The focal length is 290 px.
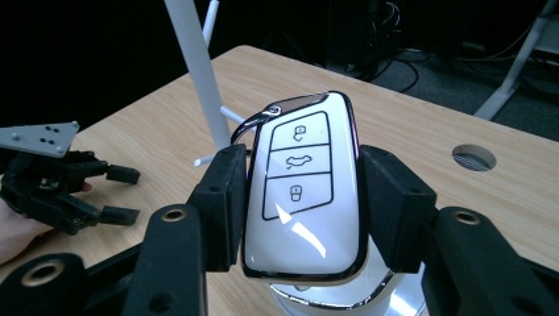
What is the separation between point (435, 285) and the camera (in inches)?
2.66

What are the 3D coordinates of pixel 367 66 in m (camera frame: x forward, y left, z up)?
(1.568, -0.484, 0.501)

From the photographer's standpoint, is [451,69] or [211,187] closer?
[211,187]

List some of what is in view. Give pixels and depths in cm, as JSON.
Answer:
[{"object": "white car key fob", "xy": [303, 191], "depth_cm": 9.8}]

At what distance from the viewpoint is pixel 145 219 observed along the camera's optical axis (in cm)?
36.4

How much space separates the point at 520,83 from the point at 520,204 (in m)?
1.514

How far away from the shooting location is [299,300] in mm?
204

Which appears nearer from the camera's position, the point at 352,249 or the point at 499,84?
the point at 352,249

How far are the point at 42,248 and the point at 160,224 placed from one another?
39.9 cm

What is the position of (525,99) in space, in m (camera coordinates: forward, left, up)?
(1.343, -1.164, 0.276)

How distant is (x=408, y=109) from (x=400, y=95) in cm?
4.1

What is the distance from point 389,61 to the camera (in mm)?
1683

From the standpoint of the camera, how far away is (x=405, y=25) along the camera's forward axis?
1.618 meters

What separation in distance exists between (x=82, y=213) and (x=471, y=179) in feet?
1.477

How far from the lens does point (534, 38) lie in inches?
44.96

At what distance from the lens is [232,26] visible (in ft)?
4.191

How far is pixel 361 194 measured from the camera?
9.3 cm

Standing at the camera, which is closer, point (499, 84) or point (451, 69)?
point (499, 84)
